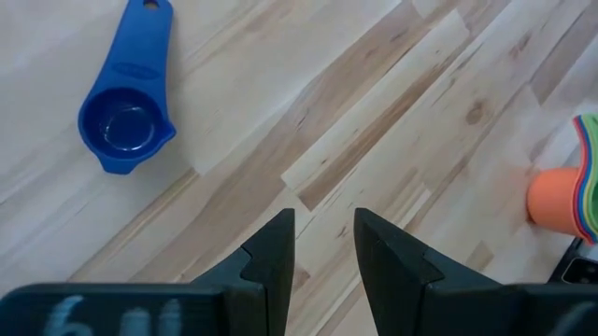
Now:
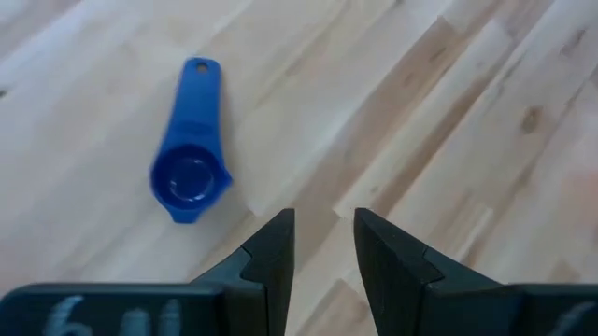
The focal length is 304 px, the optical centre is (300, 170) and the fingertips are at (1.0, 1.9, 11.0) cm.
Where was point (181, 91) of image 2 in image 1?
[124, 28]
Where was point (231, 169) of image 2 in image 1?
[175, 121]
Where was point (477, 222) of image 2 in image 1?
[416, 201]
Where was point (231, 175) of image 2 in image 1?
[175, 127]
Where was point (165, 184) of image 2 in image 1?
[97, 128]
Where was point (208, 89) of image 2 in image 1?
[158, 30]
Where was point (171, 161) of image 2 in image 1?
[106, 105]
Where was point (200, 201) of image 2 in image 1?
[136, 151]
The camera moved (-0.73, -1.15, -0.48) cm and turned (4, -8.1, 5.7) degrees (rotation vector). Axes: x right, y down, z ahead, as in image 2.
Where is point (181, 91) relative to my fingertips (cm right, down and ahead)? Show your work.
Match in image 1: (124, 28)
Lens distortion: small, but the shift is too small to rely on once the turn is undone
Estimated depth ~ 23.5 cm
Right of the camera = (x - centre x) * depth / focal length = (181 - 300) * 23.5 / 304 = -9.2 cm
Down from the camera = (y - centre y) * depth / focal length = (91 - 170) * 23.5 / 304 = -6.1 cm
From the fingertips = (right, down, depth) - fingertips = (-9.2, -6.1, 23.5) - (1.0, 1.9, 11.0) = (-10.2, -8.0, 12.5) cm
Between the fingers? no
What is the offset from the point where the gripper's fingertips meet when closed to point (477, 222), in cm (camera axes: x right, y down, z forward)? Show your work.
Match in image 1: (416, 201)
Lens distortion: small, but the shift is too small to rely on once the turn is undone
Estimated depth ~ 30.3 cm
Right of the camera ~ 17.8 cm
Down from the camera ~ 5.2 cm
From the fingertips = (right, down, depth) - fingertips = (17.8, 5.2, 30.3) - (1.0, 1.9, 11.0) = (16.8, 3.3, 19.3) cm
Between the fingers? no
